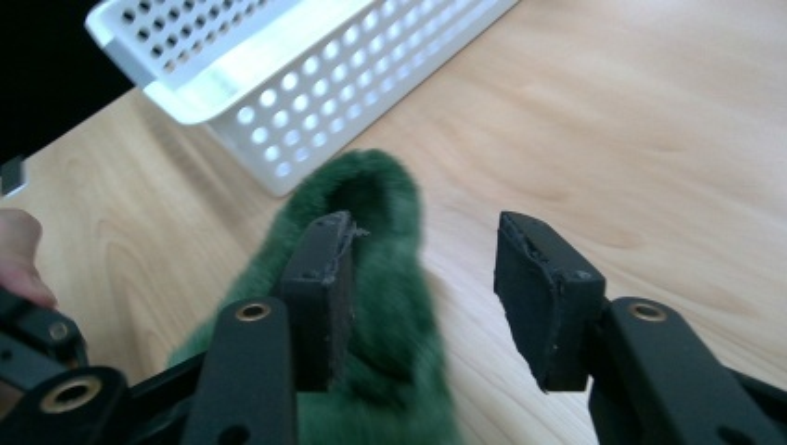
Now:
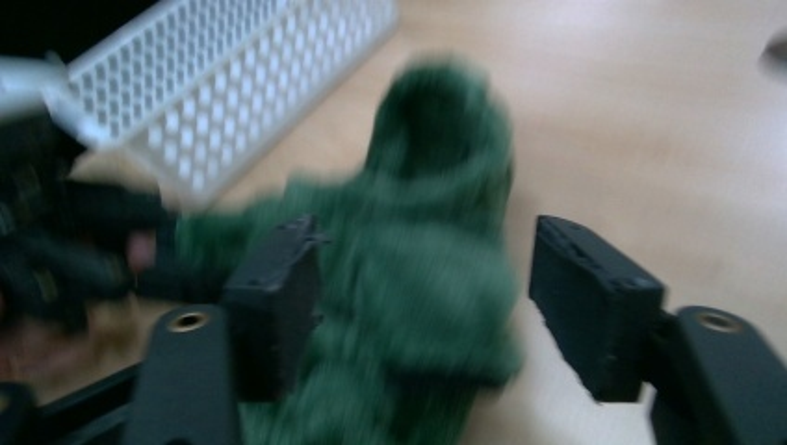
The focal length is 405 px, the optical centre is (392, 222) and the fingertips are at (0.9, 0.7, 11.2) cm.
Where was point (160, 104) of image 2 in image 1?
[255, 74]
